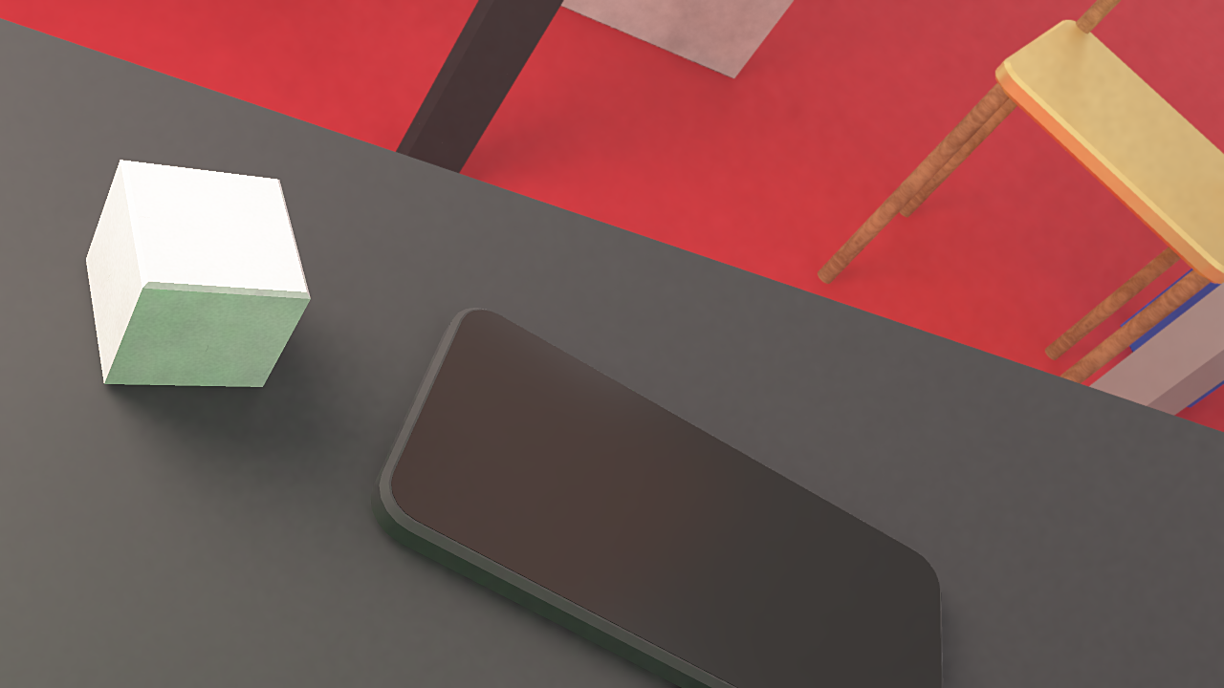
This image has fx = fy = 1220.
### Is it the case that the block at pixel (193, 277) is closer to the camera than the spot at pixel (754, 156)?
yes

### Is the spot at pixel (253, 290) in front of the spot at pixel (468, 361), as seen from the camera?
yes

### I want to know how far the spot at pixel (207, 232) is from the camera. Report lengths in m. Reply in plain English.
0.24 m.

